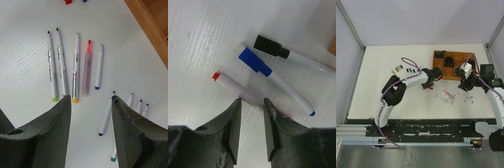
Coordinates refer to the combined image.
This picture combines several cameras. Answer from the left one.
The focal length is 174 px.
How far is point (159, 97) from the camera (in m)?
0.323
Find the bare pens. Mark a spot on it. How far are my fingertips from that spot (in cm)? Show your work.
Where the fingertips would meet: at (91, 98), depth ≈ 14.9 cm
Bare pens: at (76, 67), depth ≈ 31.9 cm
Forward = object depth − fingertip depth = 31.9 − 14.9 = 17.0 cm
Right of the fingertips ≈ -2.9 cm
Down from the fingertips ≈ -3.8 cm
Distance = √(forward² + right² + down²) = √(17.0² + (-2.9)² + (-3.8)²) = 17.7 cm
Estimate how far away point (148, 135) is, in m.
0.066
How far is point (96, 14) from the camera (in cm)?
32.7
